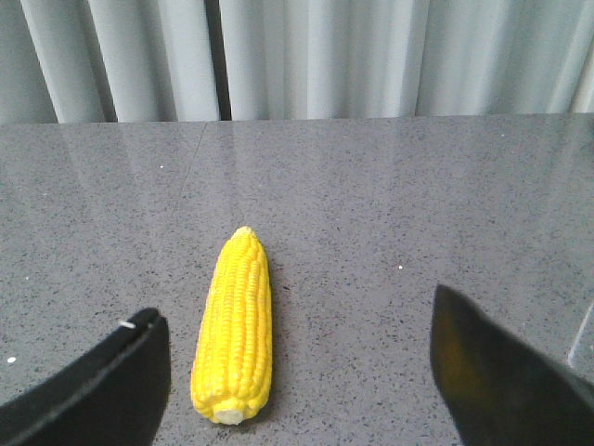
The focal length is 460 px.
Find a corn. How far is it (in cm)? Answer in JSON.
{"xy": [232, 371], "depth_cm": 27.7}
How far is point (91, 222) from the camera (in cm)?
48.0
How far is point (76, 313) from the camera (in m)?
0.38
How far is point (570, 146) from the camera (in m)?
0.60
